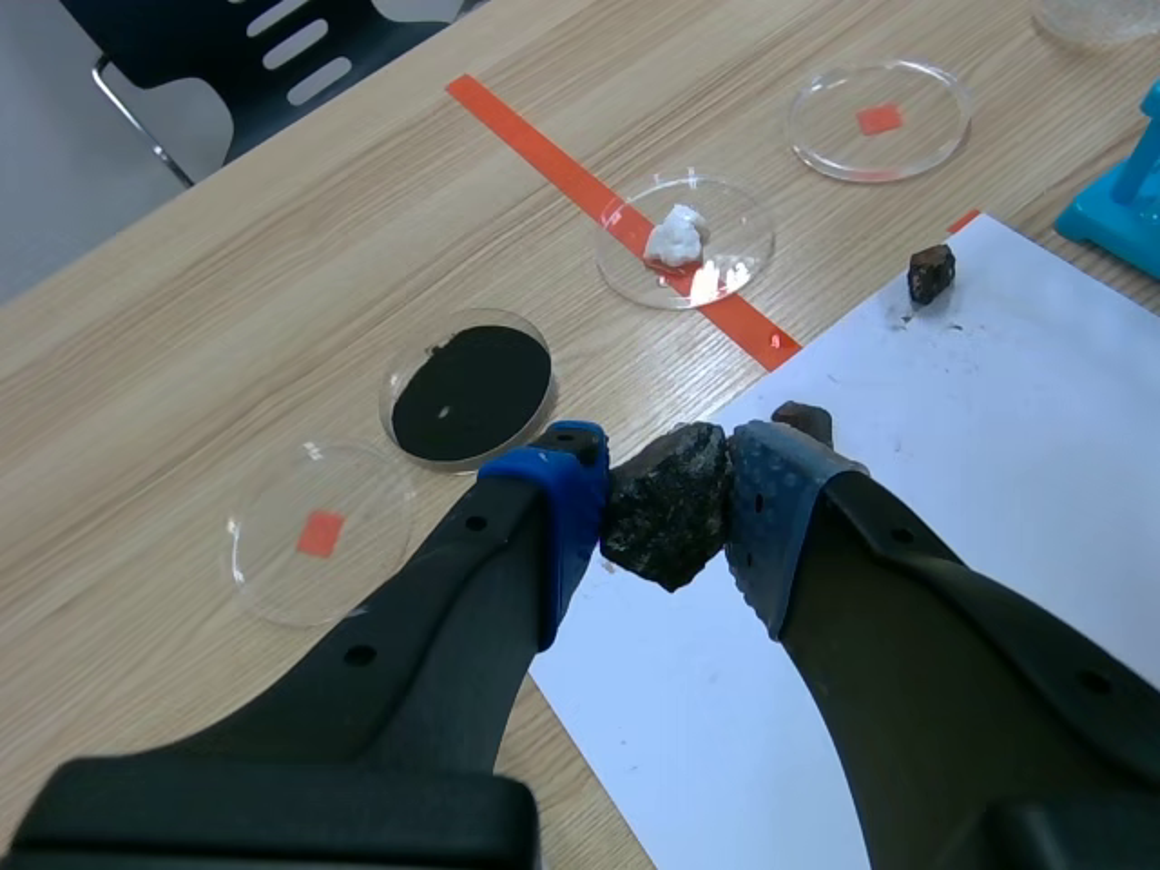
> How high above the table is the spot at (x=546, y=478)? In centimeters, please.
Around 17.8 centimeters
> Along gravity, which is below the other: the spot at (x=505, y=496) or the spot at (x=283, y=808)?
The spot at (x=505, y=496)
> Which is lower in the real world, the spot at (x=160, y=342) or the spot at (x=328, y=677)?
The spot at (x=160, y=342)
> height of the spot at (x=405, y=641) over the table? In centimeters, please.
Around 20.3 centimeters
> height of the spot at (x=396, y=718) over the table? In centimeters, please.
Around 20.7 centimeters
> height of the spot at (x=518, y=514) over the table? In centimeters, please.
Around 18.4 centimeters
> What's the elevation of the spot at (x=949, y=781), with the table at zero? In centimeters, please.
Around 18.1 centimeters
